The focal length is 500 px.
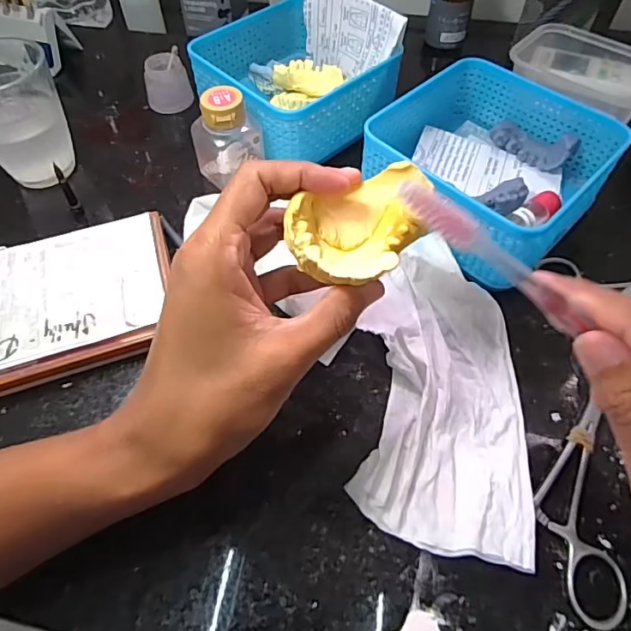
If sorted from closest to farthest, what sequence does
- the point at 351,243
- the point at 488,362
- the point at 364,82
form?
the point at 351,243
the point at 488,362
the point at 364,82

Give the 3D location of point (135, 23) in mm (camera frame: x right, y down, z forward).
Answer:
(-196, -320, 477)

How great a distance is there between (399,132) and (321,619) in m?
0.288

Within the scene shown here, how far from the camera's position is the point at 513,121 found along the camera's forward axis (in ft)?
1.186

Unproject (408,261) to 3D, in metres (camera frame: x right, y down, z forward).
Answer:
(0.059, -0.040, 0.320)

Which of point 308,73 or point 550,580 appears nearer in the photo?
point 550,580

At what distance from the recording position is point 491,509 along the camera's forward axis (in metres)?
0.256

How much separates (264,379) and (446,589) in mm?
128

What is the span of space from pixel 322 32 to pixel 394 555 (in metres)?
0.371

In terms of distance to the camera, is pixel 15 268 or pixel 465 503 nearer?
pixel 465 503

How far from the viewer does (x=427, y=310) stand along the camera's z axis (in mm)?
309

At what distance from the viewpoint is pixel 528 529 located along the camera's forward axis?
0.828ft

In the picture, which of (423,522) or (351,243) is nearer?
(351,243)

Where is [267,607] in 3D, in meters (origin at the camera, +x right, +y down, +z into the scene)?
(-0.022, 0.119, 0.245)

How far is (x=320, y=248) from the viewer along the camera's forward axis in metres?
0.219

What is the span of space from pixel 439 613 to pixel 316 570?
5.4 centimetres

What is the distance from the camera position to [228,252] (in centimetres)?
19.9

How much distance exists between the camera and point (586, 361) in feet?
0.660

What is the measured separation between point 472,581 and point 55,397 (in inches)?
8.96

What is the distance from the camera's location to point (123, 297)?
29.4cm

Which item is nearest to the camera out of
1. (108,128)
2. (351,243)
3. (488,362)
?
(351,243)

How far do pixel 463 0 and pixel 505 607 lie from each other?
0.483 meters

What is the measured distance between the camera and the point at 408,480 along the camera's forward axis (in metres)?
0.263
